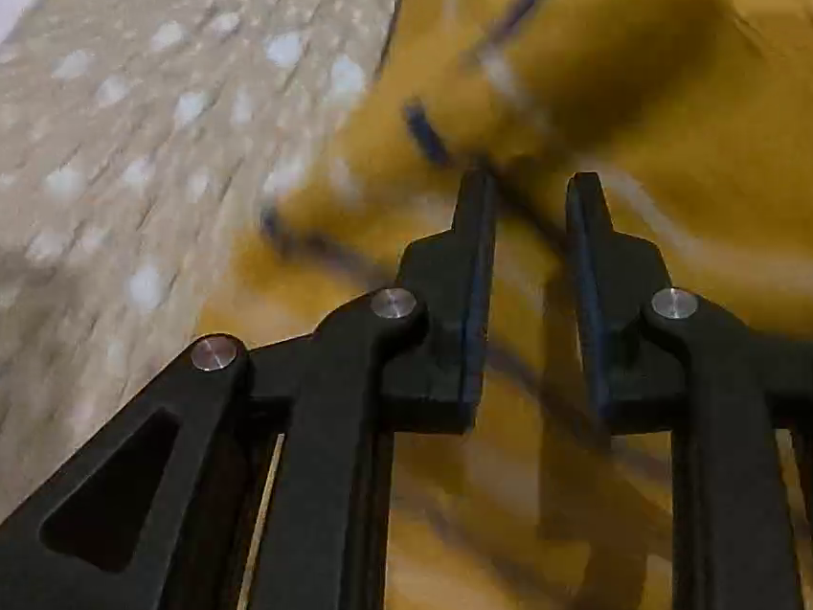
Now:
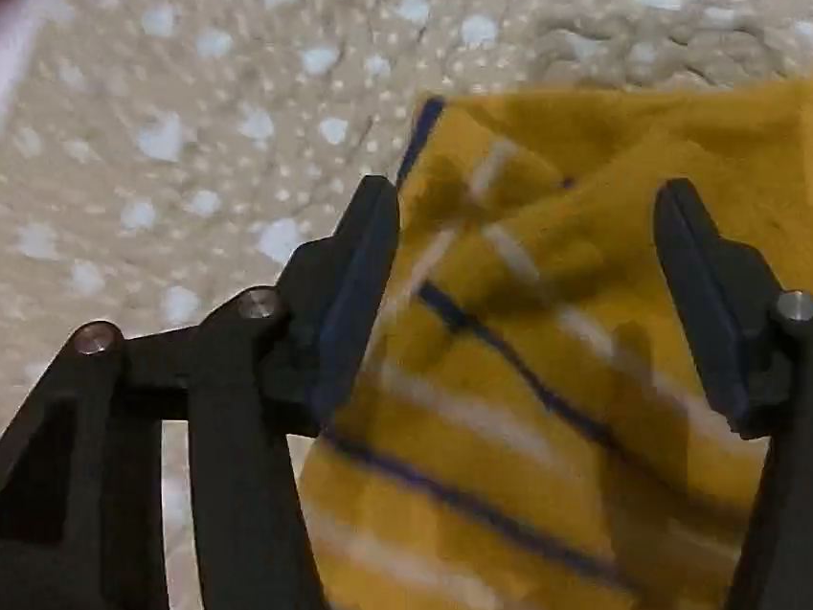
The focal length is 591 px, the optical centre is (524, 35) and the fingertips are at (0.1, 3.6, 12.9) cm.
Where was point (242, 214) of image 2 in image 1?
[256, 29]
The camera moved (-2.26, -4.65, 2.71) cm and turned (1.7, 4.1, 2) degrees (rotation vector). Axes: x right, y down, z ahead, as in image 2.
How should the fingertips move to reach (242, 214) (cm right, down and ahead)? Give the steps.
In image 1: (256, 29)
Lens distortion: too large to triangulate
Depth ≈ 15.9 cm
Right of the camera ≈ -8.6 cm
Down from the camera ≈ 5.4 cm
From the fingertips = (right, down, depth) − fingertips = (-8.6, 5.4, 15.9) − (0.1, 3.6, 12.9) = (-8.7, 1.8, 3.0) cm
Between the fingers? no
